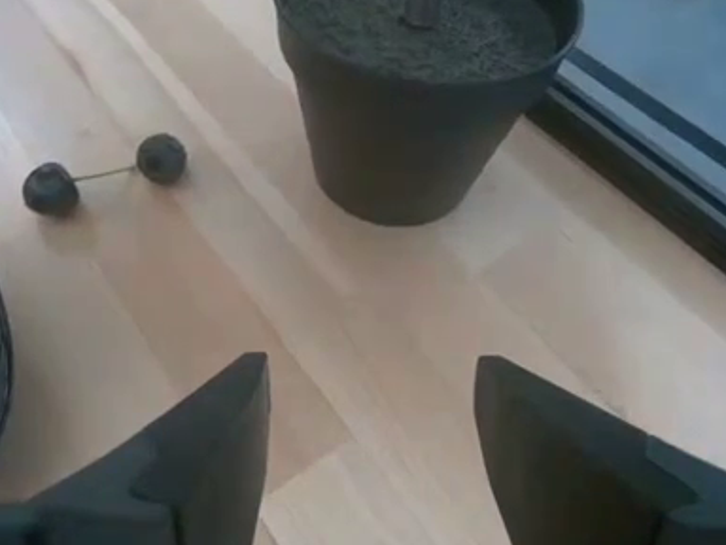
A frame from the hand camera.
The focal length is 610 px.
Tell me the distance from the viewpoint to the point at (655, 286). ~30.1 centimeters
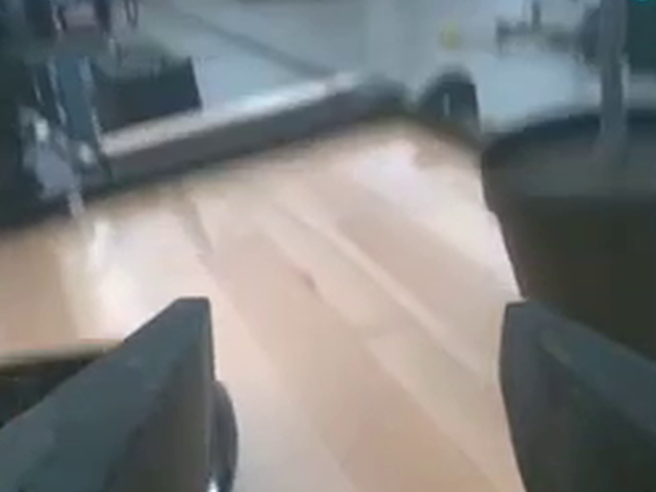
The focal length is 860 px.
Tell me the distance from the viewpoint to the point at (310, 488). ~36.4 centimeters
